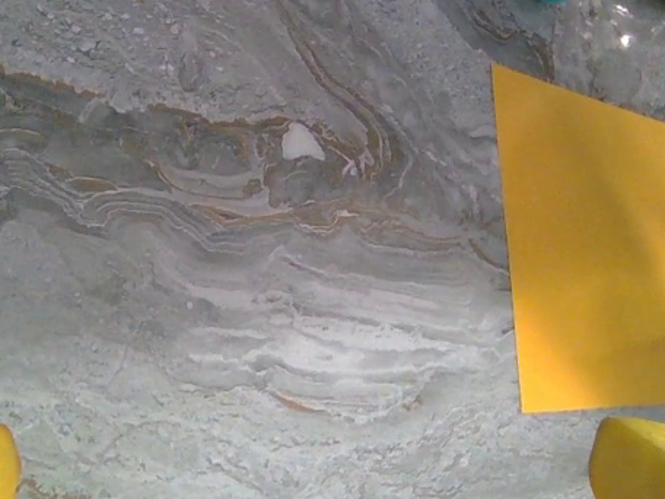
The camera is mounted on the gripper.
> left/right distance from the fingertips to the paper seen at (604, 238)
[a] 189 millimeters to the right [b] 189 millimeters to the left
a
> How deep is the paper seen at (604, 238) relative to the fingertips, in the gripper's pointing direction?
[a] 253 millimeters [b] 635 millimeters [c] 1006 millimeters [d] 400 millimeters
a
